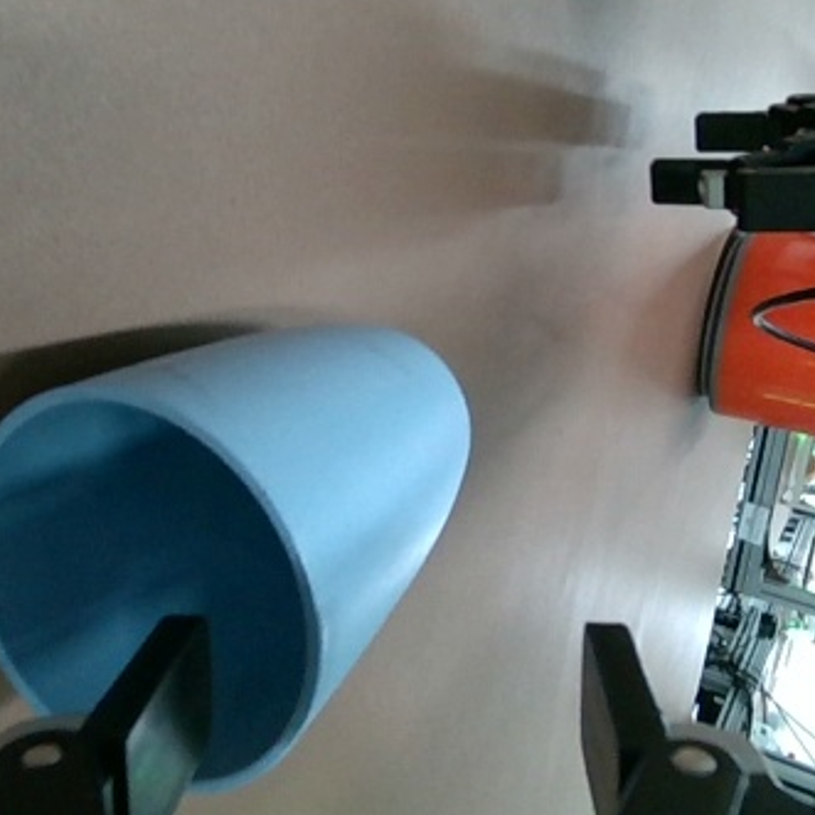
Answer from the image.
The distance from the gripper fingertips to the light-blue cup at (259, 486) is what? (Unit: mm) No need to be exact.
=> 50mm
